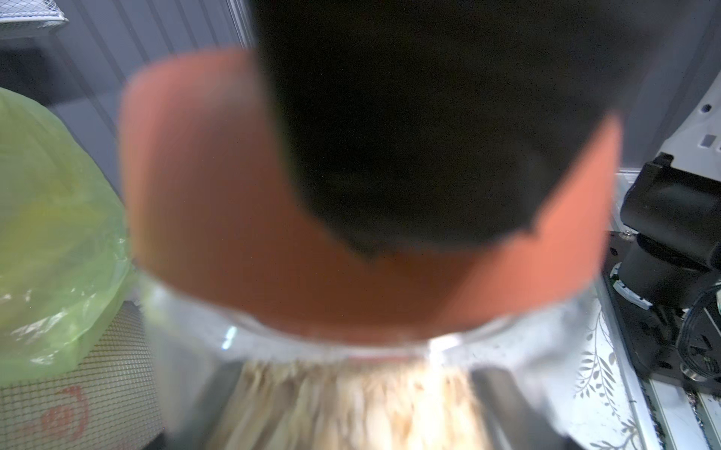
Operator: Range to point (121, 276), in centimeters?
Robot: 17.4
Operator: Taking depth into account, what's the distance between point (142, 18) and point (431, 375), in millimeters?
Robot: 709
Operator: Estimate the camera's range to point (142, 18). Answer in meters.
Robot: 0.470
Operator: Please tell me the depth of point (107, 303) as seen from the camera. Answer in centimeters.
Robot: 16.1
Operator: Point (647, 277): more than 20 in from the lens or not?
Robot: no
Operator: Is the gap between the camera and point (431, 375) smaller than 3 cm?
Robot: no
